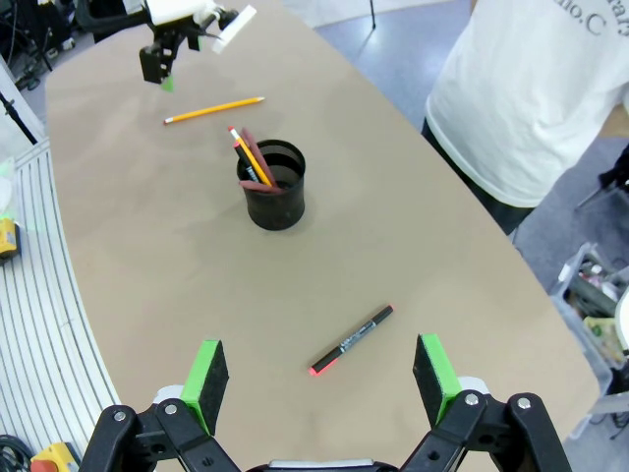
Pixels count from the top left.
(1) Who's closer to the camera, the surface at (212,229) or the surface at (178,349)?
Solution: the surface at (178,349)
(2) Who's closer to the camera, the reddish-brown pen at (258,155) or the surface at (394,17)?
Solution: the reddish-brown pen at (258,155)
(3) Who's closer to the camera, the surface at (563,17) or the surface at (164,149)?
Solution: the surface at (563,17)
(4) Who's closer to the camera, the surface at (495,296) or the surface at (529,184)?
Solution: the surface at (495,296)
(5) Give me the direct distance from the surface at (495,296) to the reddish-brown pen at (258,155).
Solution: about 378 mm
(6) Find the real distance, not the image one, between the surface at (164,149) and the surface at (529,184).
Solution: about 682 mm
